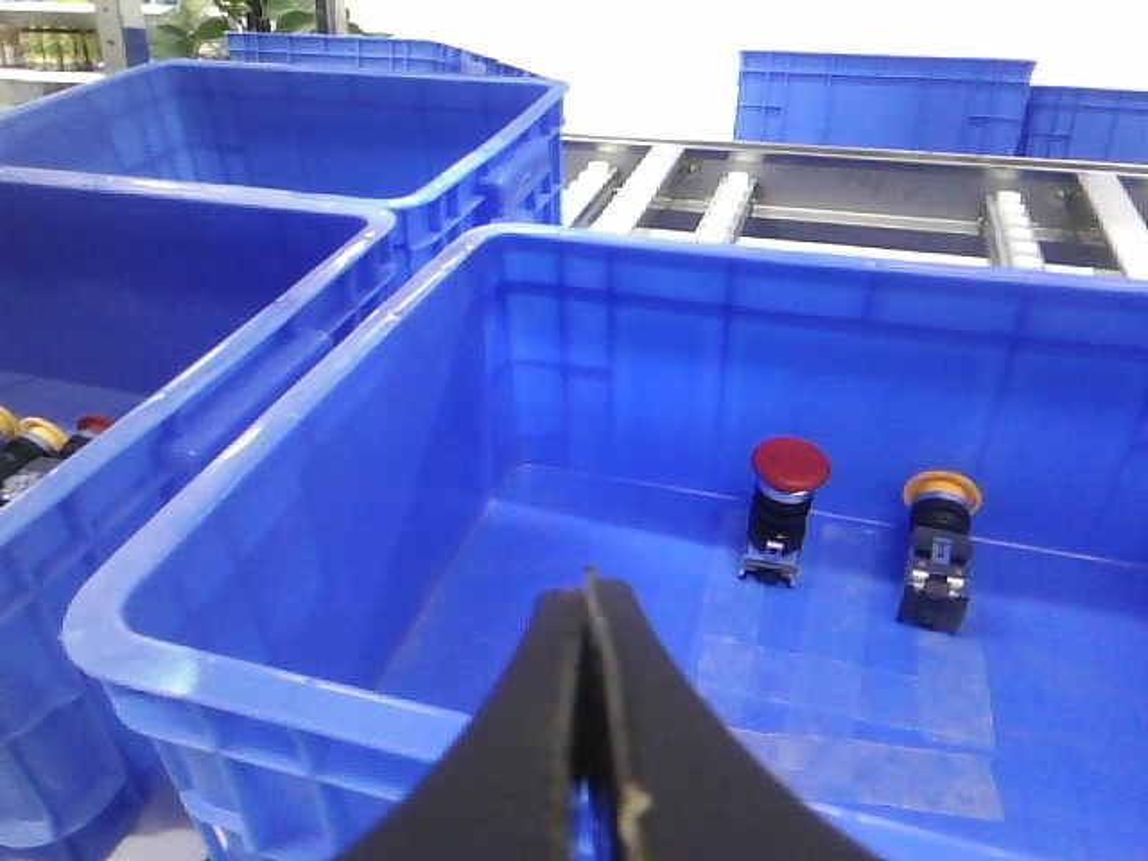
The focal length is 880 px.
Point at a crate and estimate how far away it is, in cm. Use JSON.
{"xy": [838, 99], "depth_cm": 119.5}
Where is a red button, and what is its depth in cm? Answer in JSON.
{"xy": [791, 465], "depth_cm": 42.3}
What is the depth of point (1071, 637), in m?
0.42
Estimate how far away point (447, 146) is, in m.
0.78
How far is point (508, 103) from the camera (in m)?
0.74
